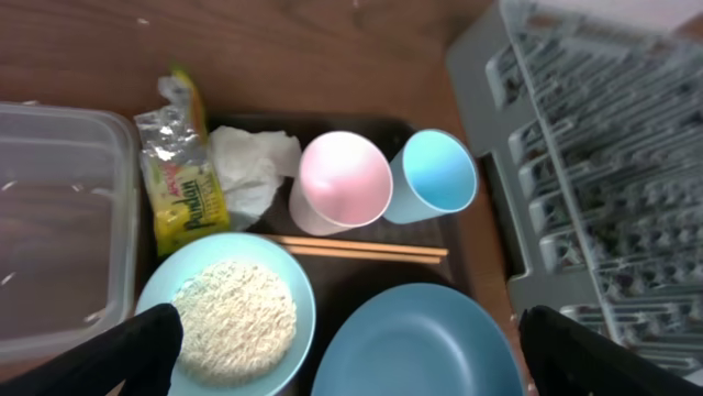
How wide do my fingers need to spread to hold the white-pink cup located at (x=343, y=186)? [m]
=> 0.077
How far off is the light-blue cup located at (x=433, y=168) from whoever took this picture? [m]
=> 0.347
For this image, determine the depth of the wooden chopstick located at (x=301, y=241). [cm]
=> 32.6
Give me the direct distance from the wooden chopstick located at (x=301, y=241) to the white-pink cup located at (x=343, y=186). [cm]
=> 6.3
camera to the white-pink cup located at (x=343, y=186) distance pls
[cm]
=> 32.1
